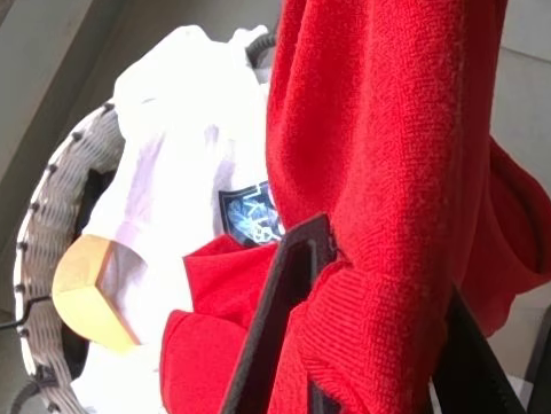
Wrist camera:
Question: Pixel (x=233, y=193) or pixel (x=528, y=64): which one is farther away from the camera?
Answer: pixel (x=528, y=64)

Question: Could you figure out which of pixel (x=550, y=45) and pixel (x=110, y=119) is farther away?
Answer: pixel (x=550, y=45)

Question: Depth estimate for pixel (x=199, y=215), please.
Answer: 681 millimetres

